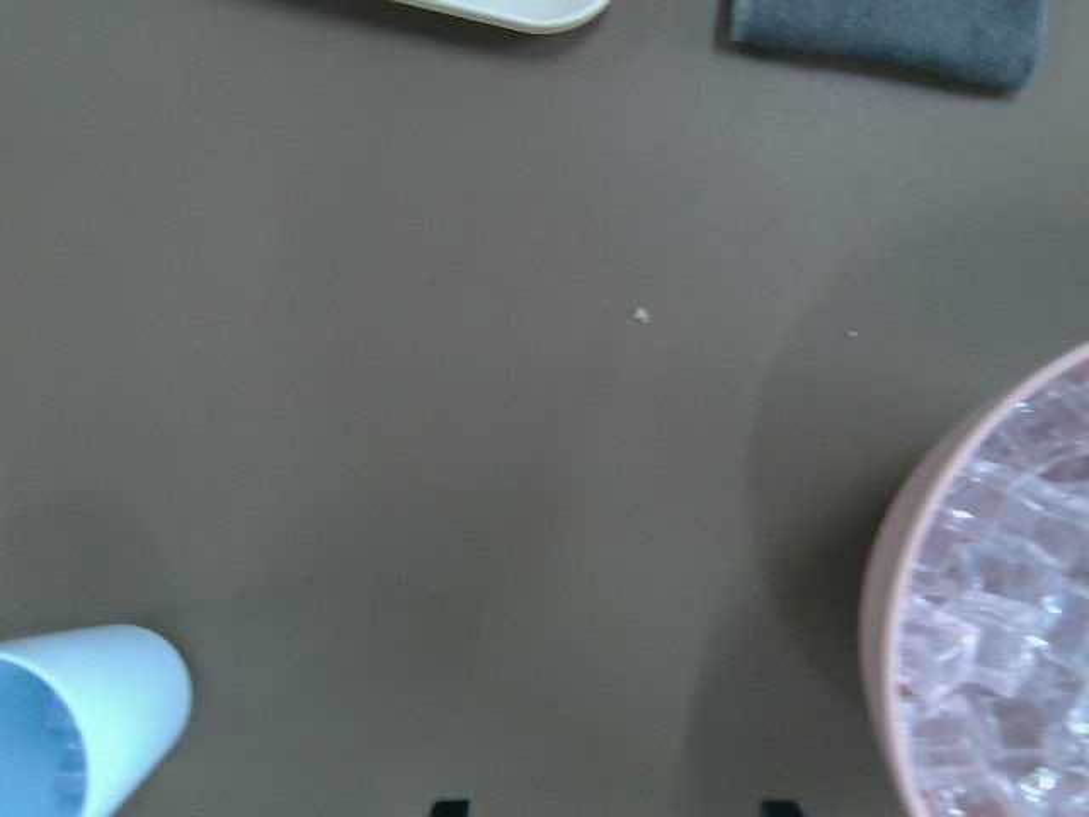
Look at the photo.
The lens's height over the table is 32 cm.
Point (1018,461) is 5 cm above the table.
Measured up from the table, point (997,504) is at 6 cm.
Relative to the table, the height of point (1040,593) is 6 cm.
